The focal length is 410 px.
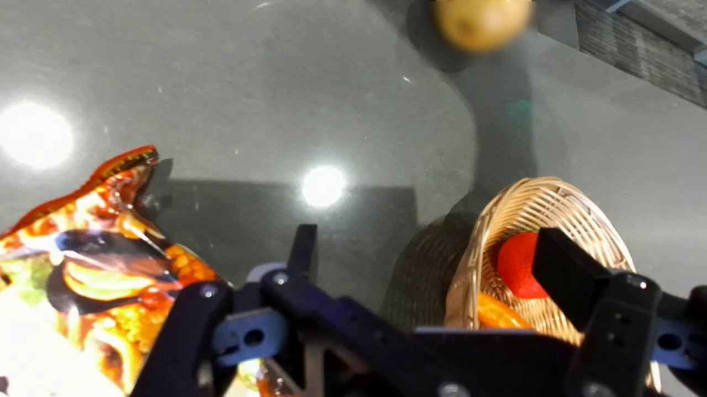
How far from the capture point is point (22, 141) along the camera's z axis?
189mm

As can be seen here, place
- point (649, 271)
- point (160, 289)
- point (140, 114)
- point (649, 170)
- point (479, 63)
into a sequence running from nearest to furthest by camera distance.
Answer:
point (160, 289), point (140, 114), point (479, 63), point (649, 271), point (649, 170)

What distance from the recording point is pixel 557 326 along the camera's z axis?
28.9 cm

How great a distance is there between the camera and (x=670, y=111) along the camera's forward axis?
476mm

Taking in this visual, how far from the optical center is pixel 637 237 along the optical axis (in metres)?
0.394

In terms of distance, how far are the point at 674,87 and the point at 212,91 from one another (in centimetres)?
332.7

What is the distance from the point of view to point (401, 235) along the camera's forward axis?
273 millimetres

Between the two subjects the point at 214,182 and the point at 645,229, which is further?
the point at 645,229

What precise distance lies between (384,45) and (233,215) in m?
0.171

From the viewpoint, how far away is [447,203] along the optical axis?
0.296m

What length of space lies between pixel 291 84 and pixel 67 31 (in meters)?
0.119

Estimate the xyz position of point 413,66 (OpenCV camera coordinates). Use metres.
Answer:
(0.046, -0.102, 0.311)

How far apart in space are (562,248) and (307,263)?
88 mm

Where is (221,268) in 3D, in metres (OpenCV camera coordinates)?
(-0.071, 0.037, 0.216)

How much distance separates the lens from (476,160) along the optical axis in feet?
1.047

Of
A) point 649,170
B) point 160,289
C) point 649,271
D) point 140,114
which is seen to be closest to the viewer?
point 160,289

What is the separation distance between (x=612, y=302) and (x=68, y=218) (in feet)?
0.585

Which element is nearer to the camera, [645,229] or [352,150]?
[352,150]

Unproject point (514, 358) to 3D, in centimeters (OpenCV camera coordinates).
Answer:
(3.5, 3.5, 8.8)

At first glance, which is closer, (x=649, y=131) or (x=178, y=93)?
(x=178, y=93)

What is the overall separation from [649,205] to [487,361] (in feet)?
1.405

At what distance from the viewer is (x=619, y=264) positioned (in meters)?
0.280

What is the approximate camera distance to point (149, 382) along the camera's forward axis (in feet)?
0.255
